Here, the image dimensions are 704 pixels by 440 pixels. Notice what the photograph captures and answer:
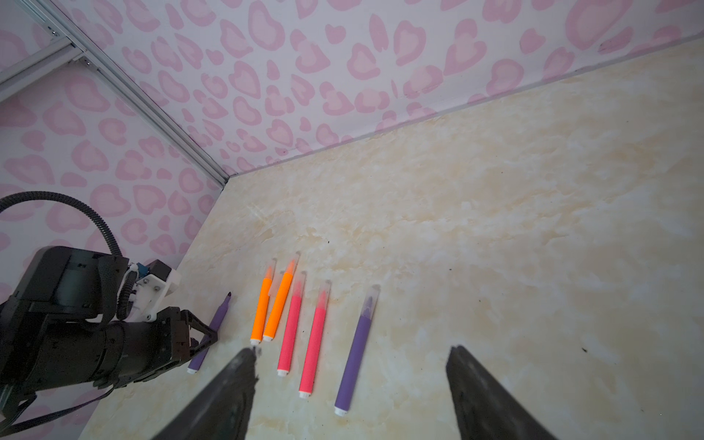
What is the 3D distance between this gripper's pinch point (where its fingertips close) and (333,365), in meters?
0.242

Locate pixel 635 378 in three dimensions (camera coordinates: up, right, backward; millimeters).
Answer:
(-117, 226, -194)

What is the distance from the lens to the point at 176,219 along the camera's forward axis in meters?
0.688

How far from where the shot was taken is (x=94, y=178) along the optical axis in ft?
1.796

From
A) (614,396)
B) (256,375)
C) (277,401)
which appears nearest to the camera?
(614,396)

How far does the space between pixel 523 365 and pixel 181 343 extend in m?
0.385

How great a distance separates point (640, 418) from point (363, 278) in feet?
0.880

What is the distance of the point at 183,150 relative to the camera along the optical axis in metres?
0.708

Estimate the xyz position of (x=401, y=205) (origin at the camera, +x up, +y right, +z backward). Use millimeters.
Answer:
(23, 83, -397)

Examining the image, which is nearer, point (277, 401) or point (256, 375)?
point (277, 401)

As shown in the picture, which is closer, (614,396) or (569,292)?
(614,396)

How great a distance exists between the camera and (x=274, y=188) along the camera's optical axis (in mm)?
601

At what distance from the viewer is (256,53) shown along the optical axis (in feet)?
1.633

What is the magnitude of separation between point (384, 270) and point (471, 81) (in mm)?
375

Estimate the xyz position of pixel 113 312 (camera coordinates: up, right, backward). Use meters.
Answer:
(-0.090, -0.250, -0.260)

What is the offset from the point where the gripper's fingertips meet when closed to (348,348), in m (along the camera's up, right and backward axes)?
(-0.099, 0.000, -0.214)

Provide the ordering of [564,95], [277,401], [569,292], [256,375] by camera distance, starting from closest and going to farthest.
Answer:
[569,292] → [277,401] → [256,375] → [564,95]

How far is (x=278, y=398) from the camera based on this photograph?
0.311 m

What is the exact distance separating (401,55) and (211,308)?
0.562m

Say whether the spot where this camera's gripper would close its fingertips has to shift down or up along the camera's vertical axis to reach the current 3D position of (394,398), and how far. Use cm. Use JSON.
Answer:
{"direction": "down", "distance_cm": 12.3}

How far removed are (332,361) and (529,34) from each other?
21.52 inches

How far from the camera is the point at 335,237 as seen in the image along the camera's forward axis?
1.380ft

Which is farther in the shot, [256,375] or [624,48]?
[624,48]

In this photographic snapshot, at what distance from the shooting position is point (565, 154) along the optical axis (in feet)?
1.059

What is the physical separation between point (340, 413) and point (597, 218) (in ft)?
1.123

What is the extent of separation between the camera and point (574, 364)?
0.701ft

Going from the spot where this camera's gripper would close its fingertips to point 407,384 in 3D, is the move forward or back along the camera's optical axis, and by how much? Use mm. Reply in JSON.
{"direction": "forward", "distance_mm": 165}
